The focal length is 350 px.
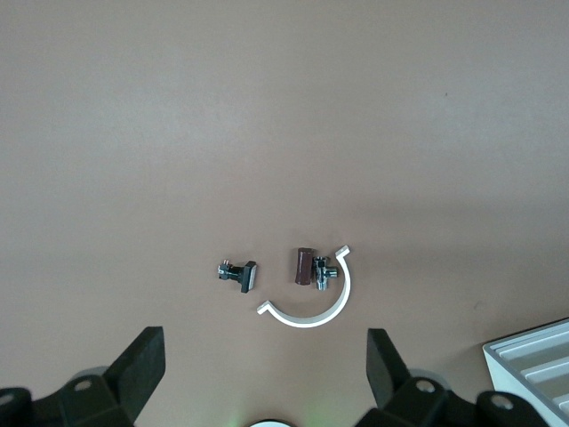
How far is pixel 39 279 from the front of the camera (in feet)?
2.08

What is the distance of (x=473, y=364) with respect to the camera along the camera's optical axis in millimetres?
657

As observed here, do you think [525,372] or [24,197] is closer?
[525,372]

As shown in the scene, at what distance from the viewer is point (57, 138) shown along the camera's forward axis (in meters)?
0.59

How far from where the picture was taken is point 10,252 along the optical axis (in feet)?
2.05

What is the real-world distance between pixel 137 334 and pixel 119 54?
497mm

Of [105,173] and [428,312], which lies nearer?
[105,173]

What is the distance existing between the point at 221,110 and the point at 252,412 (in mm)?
574

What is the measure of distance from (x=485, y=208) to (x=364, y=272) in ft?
0.79

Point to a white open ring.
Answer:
[332, 314]

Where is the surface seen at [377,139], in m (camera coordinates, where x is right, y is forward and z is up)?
(0.153, 0.585, 0.133)

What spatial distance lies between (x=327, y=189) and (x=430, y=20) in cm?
31.8

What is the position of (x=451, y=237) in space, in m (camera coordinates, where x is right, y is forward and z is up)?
(0.293, 0.614, -0.037)

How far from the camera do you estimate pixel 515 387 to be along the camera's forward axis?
55.4 cm

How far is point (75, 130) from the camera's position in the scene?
0.59 m

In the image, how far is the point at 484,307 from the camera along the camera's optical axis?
0.64 meters

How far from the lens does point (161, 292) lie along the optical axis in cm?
63.5
